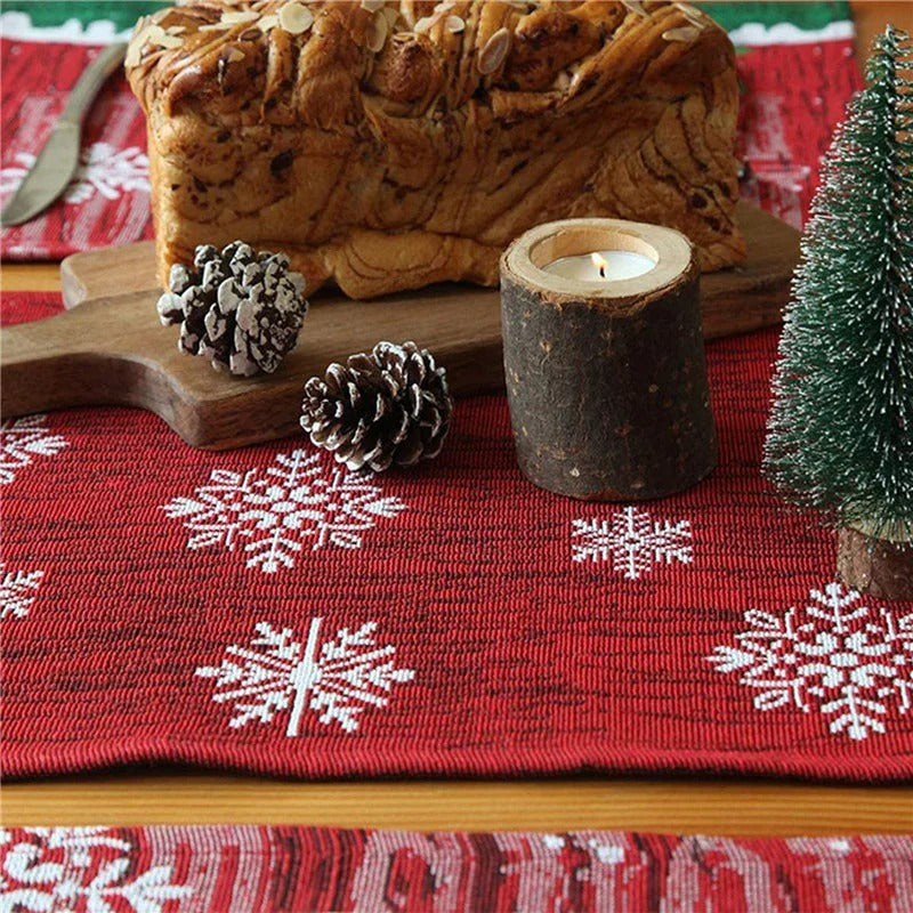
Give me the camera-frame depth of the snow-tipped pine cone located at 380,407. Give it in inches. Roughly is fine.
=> Around 32 in.
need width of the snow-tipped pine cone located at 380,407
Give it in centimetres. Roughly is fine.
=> 4 cm or so.
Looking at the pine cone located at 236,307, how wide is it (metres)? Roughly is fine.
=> 0.05 m wide.
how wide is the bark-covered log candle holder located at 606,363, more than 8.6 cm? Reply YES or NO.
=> NO
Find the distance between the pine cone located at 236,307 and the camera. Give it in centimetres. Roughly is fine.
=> Its depth is about 82 cm.
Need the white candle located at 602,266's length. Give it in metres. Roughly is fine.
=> 0.04 m or so.
